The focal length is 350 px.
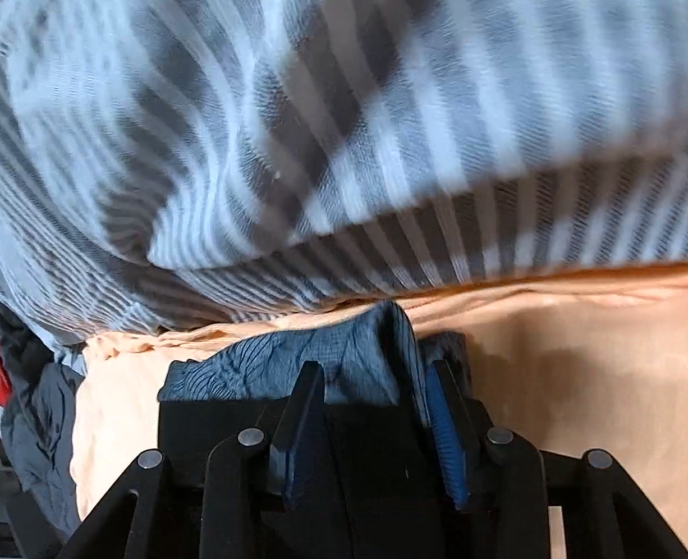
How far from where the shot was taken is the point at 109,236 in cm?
16.1

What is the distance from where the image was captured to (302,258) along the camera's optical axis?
0.528ft

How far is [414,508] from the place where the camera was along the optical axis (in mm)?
119

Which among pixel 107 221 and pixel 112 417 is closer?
pixel 107 221

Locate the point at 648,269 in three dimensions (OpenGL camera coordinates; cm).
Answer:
(16.7, 0.6, -13.6)

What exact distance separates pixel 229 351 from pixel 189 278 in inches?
2.13

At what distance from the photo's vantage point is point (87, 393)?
43.0cm

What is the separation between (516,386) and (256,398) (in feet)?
0.49

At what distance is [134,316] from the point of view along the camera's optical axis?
28.4 cm

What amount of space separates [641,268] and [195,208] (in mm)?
224

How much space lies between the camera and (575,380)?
0.15 m

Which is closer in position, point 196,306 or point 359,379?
point 359,379

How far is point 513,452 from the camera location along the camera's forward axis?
0.07m

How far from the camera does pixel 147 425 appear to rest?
333 mm

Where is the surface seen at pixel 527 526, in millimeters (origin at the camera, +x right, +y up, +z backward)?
(33, -46, -45)

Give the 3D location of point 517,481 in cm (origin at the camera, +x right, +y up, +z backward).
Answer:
(3.6, -4.3, -5.7)

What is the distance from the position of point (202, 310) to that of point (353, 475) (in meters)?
0.18

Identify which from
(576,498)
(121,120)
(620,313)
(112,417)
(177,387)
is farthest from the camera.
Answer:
(112,417)

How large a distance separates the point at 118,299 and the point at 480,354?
0.956ft

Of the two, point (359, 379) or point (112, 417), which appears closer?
point (359, 379)

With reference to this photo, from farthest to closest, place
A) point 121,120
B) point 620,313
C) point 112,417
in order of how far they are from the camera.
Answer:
point 112,417 → point 620,313 → point 121,120

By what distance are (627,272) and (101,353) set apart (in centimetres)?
60.4

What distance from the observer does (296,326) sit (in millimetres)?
244
